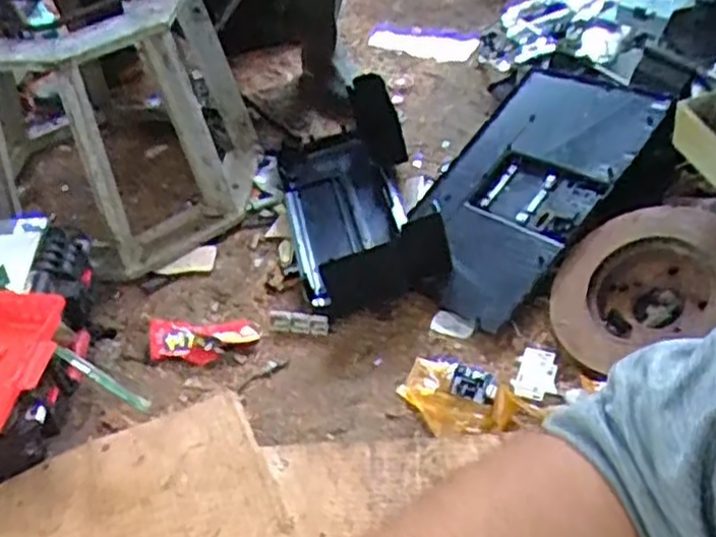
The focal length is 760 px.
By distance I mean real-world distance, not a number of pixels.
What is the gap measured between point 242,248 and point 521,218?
0.422 metres

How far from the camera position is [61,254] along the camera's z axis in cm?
102.4

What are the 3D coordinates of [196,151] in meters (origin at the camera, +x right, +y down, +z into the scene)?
(-0.239, -0.174, 1.118)

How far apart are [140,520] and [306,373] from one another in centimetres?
27.8

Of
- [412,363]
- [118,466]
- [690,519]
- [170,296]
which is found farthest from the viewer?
[170,296]

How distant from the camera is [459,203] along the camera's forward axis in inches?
44.56

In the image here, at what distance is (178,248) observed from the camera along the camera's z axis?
1142 mm

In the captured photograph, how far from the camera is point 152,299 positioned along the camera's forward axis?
1.106m

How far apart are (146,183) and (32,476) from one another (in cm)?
47.4

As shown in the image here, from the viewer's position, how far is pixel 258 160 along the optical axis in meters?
1.287

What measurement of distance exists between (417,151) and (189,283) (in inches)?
17.57

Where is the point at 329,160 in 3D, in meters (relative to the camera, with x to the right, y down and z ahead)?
(-0.047, -0.176, 1.232)

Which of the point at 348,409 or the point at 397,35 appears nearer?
the point at 348,409

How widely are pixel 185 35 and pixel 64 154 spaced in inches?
13.41

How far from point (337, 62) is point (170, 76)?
38.9 cm

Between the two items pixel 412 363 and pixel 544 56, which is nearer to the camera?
pixel 412 363

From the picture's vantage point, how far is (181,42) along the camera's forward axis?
45.91 inches

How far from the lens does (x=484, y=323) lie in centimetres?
101.6

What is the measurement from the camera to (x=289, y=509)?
831 mm

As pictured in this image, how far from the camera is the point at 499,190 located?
110.9cm

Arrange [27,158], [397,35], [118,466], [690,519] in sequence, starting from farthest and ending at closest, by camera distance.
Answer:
[397,35] → [27,158] → [118,466] → [690,519]

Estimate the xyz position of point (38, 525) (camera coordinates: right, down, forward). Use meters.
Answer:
(-0.361, 0.290, 0.847)

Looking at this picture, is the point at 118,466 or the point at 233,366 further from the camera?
the point at 233,366
